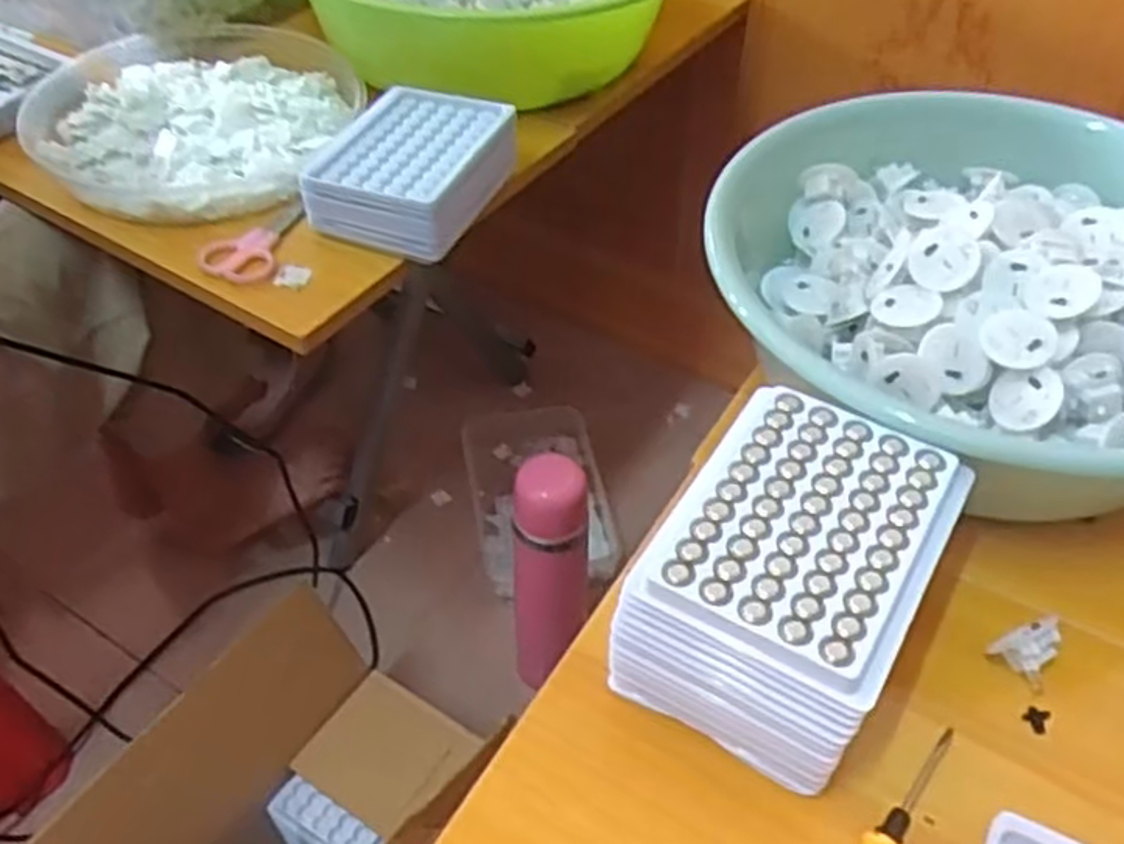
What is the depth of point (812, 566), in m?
0.373
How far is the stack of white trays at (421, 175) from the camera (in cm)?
67.1
